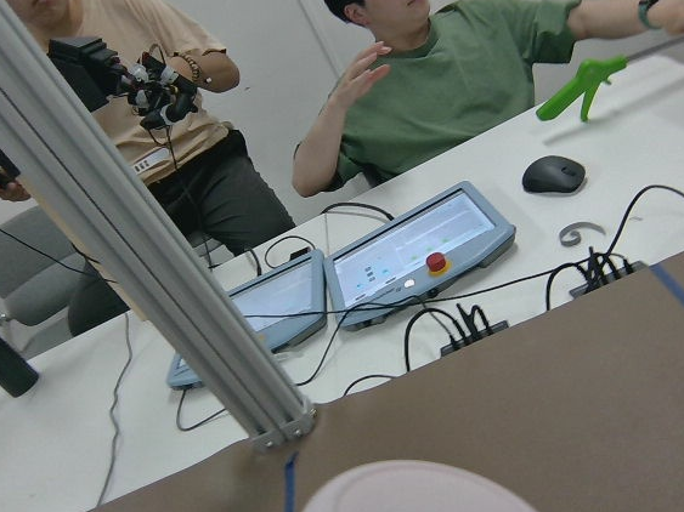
front-most of the spot at (139, 364), the spot at (354, 261) ... the spot at (354, 261)
spatial distance the spot at (80, 73) to the spot at (354, 261) ... 58.5 cm
measured distance the spot at (113, 200) to the spot at (139, 364) ... 75.6 cm
camera range gap the spot at (80, 73) over the spot at (113, 200) ... 55.3 cm
